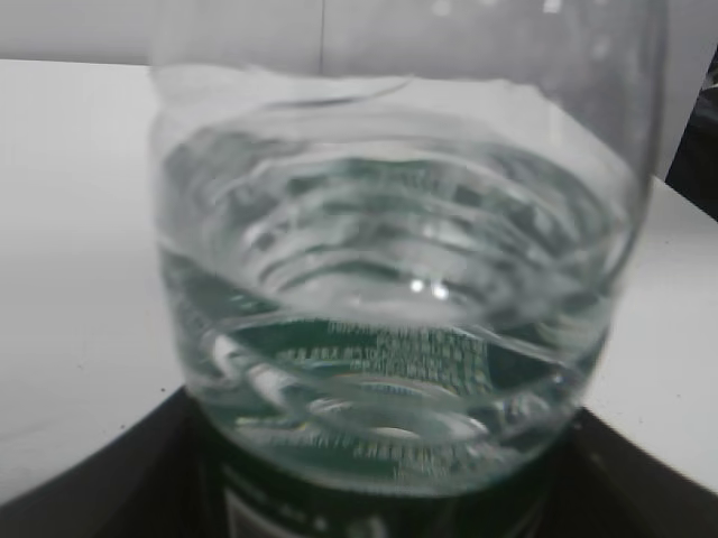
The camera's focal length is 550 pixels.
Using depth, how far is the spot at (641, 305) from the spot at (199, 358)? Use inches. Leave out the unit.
8

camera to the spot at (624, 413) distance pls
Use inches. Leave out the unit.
8

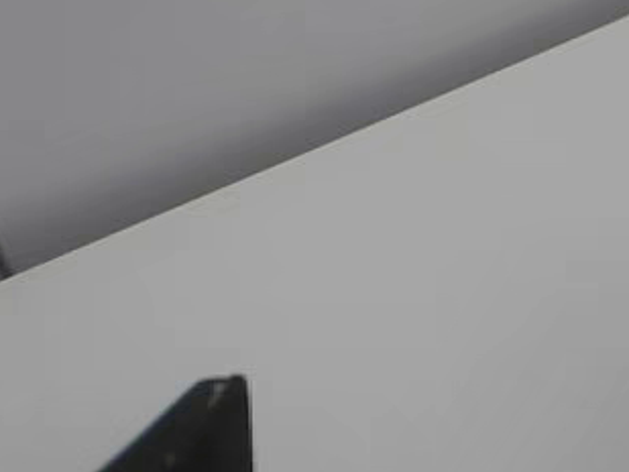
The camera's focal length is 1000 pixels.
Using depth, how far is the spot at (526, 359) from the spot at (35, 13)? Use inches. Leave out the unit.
10

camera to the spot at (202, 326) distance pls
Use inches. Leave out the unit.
16

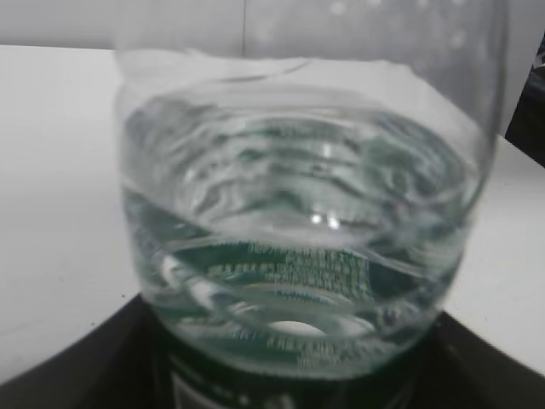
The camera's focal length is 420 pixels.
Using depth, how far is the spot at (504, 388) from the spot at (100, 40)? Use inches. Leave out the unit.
20

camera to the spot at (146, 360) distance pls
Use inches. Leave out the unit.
4

